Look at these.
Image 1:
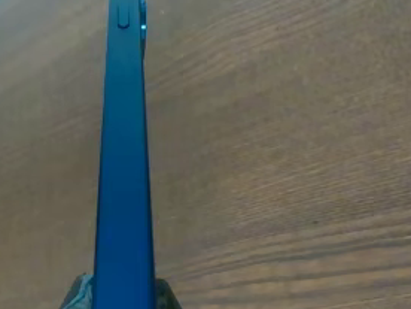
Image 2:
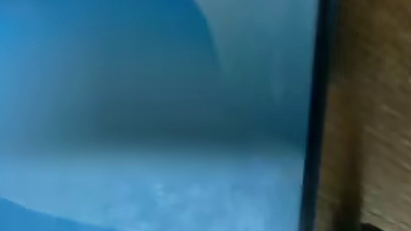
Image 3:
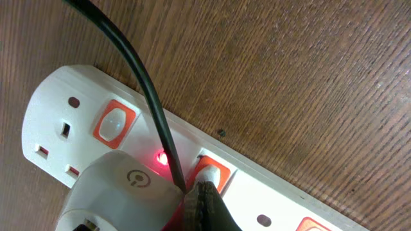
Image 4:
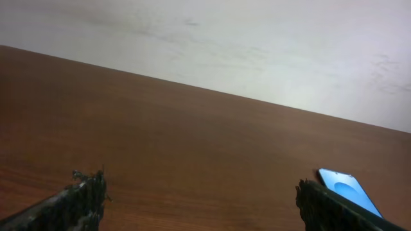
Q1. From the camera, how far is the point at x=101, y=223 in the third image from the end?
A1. I'd estimate 9.2cm.

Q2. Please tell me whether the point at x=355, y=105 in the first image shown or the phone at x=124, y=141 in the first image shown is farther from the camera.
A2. The point at x=355, y=105 in the first image shown lies farther out.

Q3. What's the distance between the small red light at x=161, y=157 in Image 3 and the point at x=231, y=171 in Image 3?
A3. Estimated: 3.4cm.

